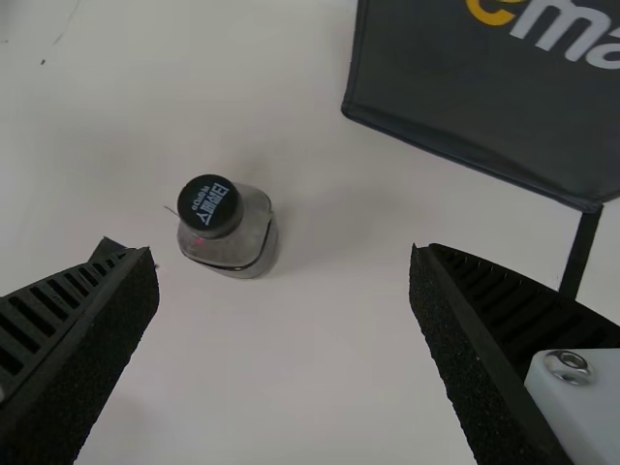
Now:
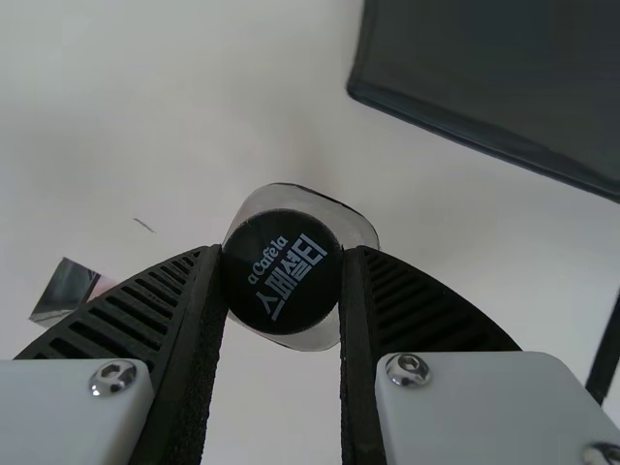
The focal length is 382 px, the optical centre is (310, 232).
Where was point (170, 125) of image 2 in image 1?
[198, 133]
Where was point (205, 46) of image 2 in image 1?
[229, 74]
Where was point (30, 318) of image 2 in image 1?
hidden
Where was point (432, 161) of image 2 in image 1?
[410, 166]
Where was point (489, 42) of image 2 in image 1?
[443, 67]
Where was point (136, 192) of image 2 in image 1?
[167, 185]
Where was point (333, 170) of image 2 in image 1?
[330, 171]
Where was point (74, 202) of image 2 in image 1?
[115, 192]
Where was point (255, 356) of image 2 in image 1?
[261, 321]
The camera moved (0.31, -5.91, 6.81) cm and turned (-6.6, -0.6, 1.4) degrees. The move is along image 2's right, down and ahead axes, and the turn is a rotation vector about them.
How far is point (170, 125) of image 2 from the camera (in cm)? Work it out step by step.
Match in image 1: (198, 133)
Lens distortion: small
Without the rotation = (198, 133) rotated by (6.6, 0.6, -1.4) degrees = (195, 88)
Parallax in y = 88 − 125 = -37 px
Pixels from centre = 88 − 232 = -144 px
Depth = (focal length × move down − pixels from centre × move ahead) / parallax = (382 × (-5.91) − (-144) × 6.81) / (-37) = (-2257.62 − (-980.64)) / (-37) = -1276.98 / (-37) = 34.5 cm
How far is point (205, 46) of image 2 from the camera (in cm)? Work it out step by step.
Match in image 1: (229, 74)
Lens distortion: small
Without the rotation = (229, 74) rotated by (6.6, 0.6, -1.4) degrees = (224, 22)
Parallax in y = 22 − 46 = -24 px
Pixels from centre = 22 − 232 = -210 px
Depth = (focal length × move down − pixels from centre × move ahead) / parallax = (382 × (-5.91) − (-210) × 6.81) / (-24) = (-2257.62 − (-1430.1)) / (-24) = -827.52 / (-24) = 34.5 cm
